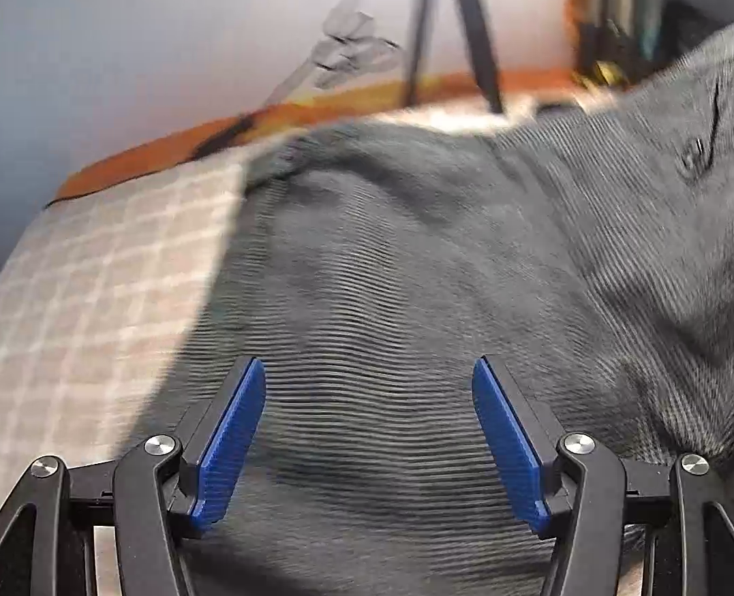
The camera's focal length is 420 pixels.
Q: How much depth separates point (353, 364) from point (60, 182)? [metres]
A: 0.245
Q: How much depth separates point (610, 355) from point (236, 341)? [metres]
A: 0.043
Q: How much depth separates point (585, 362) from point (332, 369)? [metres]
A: 0.025
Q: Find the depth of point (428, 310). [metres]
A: 0.198
